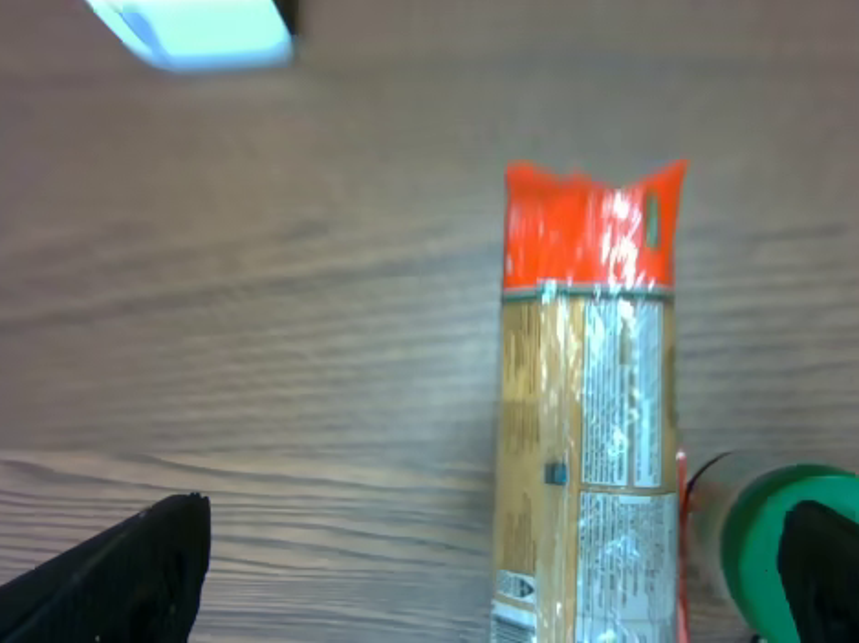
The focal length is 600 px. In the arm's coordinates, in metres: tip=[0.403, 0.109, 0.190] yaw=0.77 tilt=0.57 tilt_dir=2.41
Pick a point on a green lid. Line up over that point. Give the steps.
Green lid: at (819, 484)
Going straight down, the gripper lands at: (516, 443)
Error right in the image ≈ 0.102 m
Error up in the image ≈ -0.008 m
Image right, in the arm's axes = (cos(yaw), sin(yaw)) = (cos(0.77), sin(0.77)) = (0.718, 0.696)
Image up, in the arm's axes = (-sin(yaw), cos(yaw)) = (-0.696, 0.718)
Move = error right × image right + error up × image up = 0.102 × (0.718, 0.696) + (-0.008) × (-0.696, 0.718) = (0.079, 0.065) m
Target = tip + move = (0.403, 0.109) + (0.079, 0.065) = (0.482, 0.174) m
Distance to move = √(0.079² + 0.065²) = 0.102 m
Lined up already (within 0.02 m)? 0.102 ≥ 0.02, so no
